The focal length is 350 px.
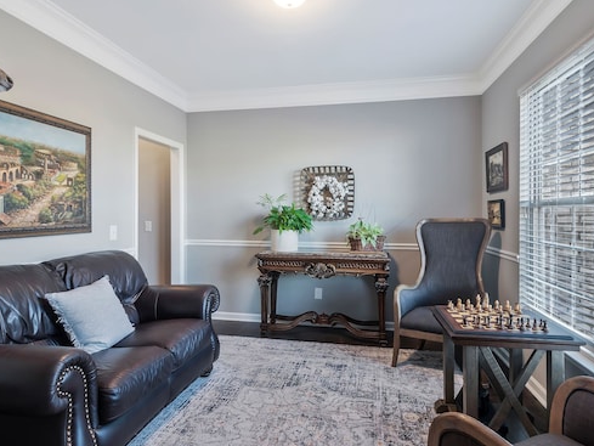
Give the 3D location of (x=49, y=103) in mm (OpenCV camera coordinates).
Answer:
(-1705, -820, 2422)

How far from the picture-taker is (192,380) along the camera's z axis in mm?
2368

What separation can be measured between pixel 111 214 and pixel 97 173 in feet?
1.21

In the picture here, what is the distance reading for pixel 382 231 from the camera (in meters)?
3.69

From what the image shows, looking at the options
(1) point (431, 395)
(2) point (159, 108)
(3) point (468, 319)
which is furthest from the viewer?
(2) point (159, 108)

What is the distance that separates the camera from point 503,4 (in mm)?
2274

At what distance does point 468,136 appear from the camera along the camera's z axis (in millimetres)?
3589

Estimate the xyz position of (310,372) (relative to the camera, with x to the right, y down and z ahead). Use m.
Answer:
(0.10, 1.16, 2.74)

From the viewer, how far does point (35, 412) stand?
53.4 inches

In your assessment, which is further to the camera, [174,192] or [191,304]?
[174,192]

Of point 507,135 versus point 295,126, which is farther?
point 295,126

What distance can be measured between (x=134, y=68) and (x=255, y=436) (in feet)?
10.2

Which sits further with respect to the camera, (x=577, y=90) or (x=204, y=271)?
(x=204, y=271)

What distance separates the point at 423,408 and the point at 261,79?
3.18m

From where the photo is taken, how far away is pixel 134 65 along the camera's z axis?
316 centimetres

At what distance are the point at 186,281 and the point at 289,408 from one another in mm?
2393

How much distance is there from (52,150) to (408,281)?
11.1 ft

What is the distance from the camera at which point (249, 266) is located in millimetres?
4092

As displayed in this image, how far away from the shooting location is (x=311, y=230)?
389 cm

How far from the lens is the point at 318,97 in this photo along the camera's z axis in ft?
12.5

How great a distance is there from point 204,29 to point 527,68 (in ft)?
7.79

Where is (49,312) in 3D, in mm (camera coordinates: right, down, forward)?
(-1388, 503, 1984)

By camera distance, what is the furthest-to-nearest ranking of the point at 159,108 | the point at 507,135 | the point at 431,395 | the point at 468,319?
the point at 159,108 → the point at 507,135 → the point at 431,395 → the point at 468,319
